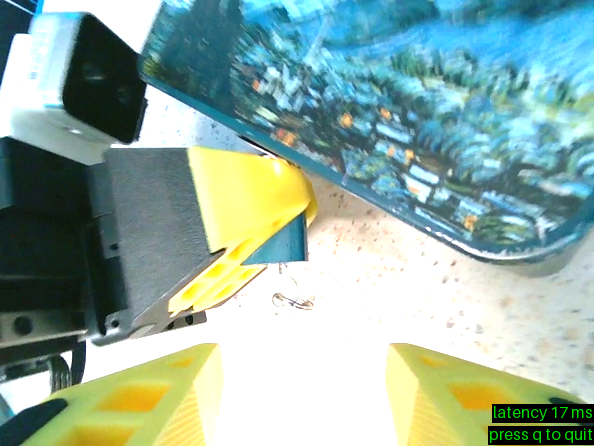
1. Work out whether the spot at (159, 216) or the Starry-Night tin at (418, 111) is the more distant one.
the spot at (159, 216)
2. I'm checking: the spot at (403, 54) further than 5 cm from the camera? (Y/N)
Y
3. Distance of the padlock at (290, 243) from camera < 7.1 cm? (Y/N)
N
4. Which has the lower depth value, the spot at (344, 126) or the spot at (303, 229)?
the spot at (344, 126)
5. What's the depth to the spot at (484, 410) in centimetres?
approx. 6.0 cm
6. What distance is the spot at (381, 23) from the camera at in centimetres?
approx. 8.7 cm
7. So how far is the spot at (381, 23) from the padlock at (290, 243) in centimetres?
approx. 7.1 cm
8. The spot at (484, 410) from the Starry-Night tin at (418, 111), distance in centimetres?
approx. 5.9 cm
